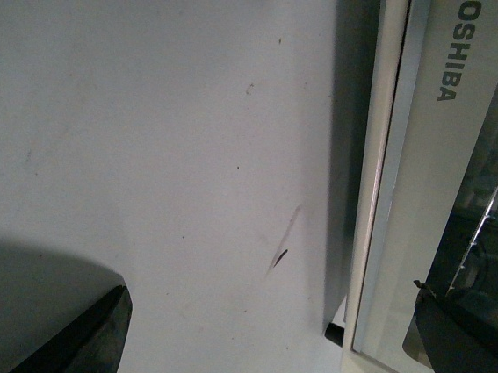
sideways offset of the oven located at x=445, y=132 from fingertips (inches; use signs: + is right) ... +3.1
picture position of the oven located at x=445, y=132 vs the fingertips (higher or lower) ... higher
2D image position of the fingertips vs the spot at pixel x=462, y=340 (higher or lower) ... higher
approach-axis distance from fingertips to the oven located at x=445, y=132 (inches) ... 2.6
